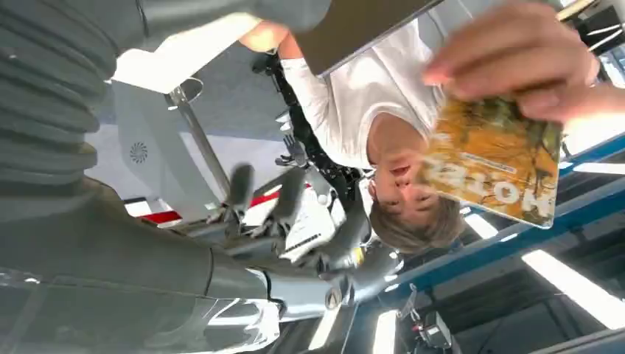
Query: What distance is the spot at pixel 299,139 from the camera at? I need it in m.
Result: 2.2 m.
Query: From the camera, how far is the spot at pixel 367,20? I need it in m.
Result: 0.2 m.
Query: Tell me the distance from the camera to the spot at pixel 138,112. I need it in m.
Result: 1.4 m.
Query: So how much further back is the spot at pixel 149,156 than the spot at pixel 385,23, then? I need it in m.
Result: 1.2 m.
